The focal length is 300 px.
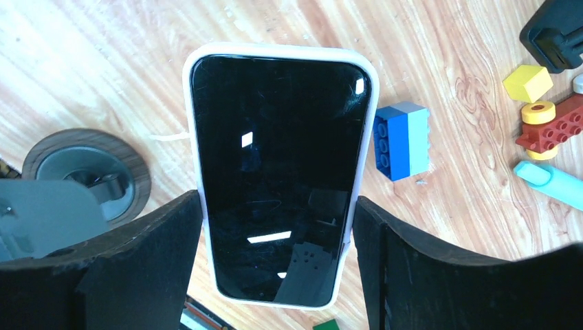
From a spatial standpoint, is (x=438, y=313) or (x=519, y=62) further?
(x=519, y=62)

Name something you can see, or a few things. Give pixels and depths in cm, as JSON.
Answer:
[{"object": "yellow block", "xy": [528, 82], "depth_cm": 28.0}, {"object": "teal marker", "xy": [550, 184], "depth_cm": 33.7}, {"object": "phone stand", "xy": [82, 172], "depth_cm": 23.3}, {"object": "blue brick", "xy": [401, 141], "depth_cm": 26.5}, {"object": "red toy", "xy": [553, 127], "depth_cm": 30.4}]

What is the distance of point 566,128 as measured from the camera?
305 mm

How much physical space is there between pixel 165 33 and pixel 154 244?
183mm

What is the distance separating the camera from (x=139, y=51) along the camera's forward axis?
221mm

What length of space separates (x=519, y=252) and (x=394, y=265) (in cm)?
45.9

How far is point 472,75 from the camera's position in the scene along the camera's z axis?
0.291 meters

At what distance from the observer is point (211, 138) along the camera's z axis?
0.125m

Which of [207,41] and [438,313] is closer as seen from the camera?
[438,313]

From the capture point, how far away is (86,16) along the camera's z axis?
0.206 metres

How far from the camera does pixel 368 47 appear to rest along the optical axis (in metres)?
0.258

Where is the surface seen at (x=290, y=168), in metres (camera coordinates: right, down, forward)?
(0.001, 0.002, 0.129)

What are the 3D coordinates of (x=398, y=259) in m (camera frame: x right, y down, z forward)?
(0.031, 0.028, 0.084)

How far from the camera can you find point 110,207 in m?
0.248

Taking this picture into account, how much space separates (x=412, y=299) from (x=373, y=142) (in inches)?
9.22

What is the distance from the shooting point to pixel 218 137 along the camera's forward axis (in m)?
0.125

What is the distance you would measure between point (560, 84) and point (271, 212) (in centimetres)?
36.9
